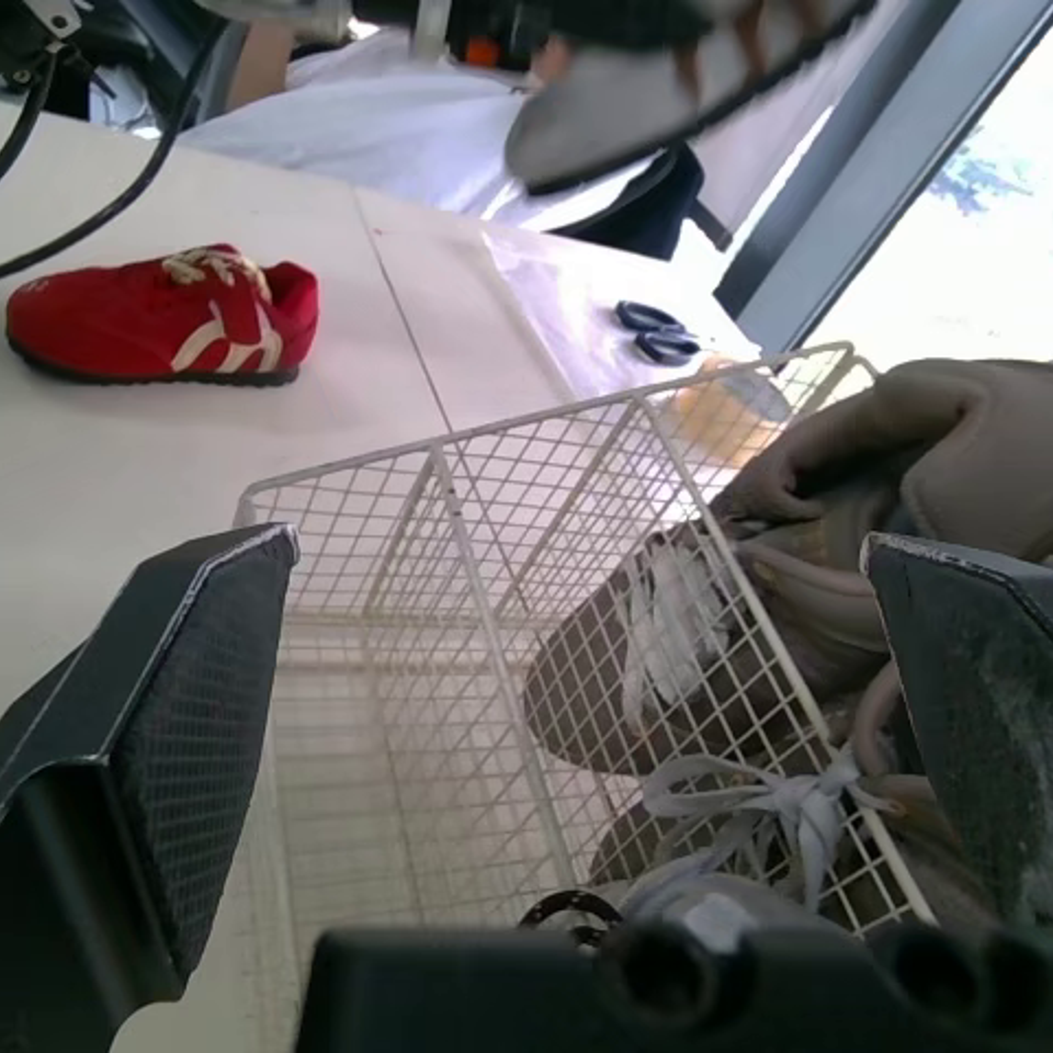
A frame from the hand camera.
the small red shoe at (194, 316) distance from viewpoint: 45 centimeters
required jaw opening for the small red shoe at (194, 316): 6 centimeters
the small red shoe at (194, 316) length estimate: 16 centimeters
